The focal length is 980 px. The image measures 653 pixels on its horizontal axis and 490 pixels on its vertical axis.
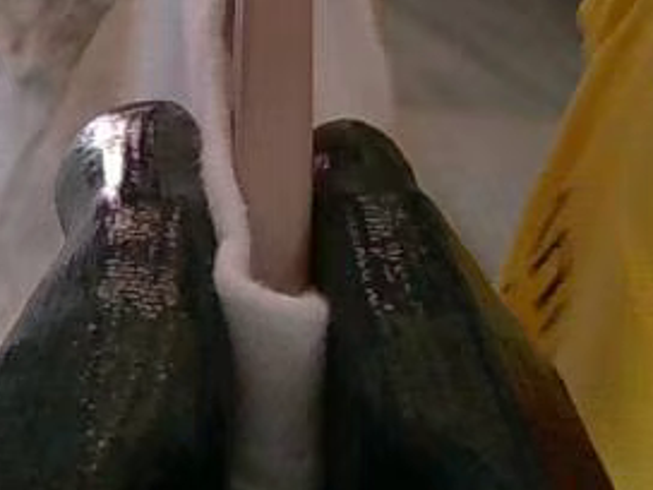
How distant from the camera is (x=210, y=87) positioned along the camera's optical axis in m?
0.078

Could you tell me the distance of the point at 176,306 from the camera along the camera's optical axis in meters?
0.064

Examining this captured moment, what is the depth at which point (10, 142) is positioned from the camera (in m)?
1.097

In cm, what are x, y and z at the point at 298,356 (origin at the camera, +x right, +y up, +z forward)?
(-0.2, -0.7, 6.8)

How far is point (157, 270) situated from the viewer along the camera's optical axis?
65 mm

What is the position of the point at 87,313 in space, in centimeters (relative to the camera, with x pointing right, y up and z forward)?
(-1.5, -0.4, 6.2)

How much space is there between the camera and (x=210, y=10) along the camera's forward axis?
3.17 inches

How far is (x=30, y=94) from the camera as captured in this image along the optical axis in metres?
1.151

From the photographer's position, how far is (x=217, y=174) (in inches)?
2.89

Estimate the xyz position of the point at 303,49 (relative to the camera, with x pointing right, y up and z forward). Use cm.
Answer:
(-0.2, 1.6, 7.9)

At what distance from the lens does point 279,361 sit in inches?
2.69

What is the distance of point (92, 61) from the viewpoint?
3.969ft

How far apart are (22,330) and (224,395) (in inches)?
0.56

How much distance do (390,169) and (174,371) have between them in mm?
27

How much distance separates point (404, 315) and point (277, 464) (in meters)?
0.014

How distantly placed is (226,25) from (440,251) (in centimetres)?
2.6
